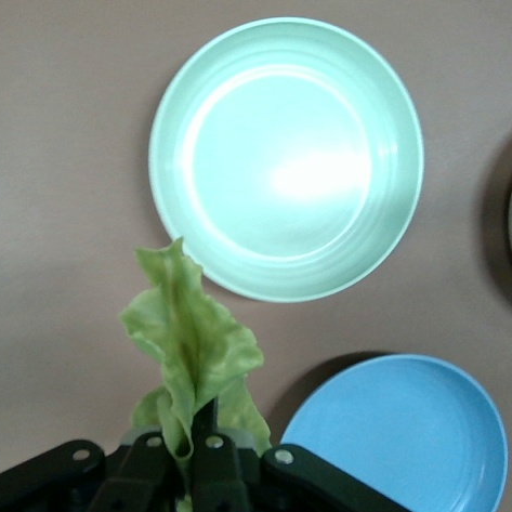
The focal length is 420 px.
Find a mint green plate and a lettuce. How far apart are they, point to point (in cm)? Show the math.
Mint green plate: at (286, 135), depth ≈ 31.5 cm
Lettuce: at (207, 352), depth ≈ 13.7 cm
Difference across the image ≈ 13.6 cm
Depth difference = 31.5 − 13.7 = 17.8 cm
Straight-line distance = √(difference across the image² + depth difference²) = √(13.6² + 17.8²) = 22.4 cm
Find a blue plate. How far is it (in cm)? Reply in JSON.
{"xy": [406, 422], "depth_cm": 35.1}
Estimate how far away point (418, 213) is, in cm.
33.9
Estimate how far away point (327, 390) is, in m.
0.33
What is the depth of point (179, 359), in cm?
13.1
